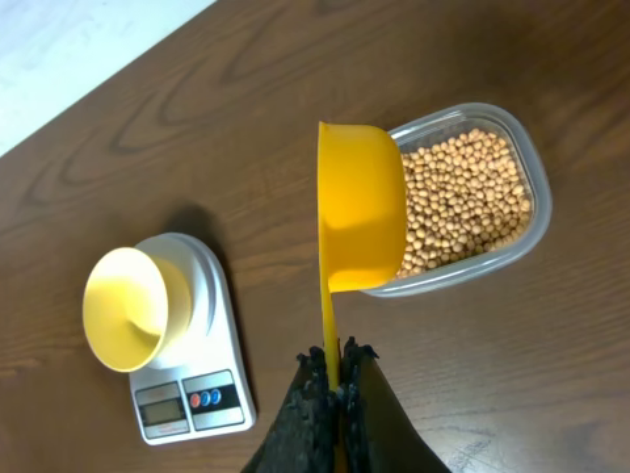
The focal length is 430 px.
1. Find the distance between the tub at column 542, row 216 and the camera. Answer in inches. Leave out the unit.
10.6
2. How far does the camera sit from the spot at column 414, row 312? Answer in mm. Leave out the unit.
371
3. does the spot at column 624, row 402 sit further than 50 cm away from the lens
no
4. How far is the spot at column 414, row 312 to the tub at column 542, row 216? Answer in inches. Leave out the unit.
5.6
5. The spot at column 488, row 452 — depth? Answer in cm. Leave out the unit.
33.3
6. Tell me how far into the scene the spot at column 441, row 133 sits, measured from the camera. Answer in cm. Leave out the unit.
31.8
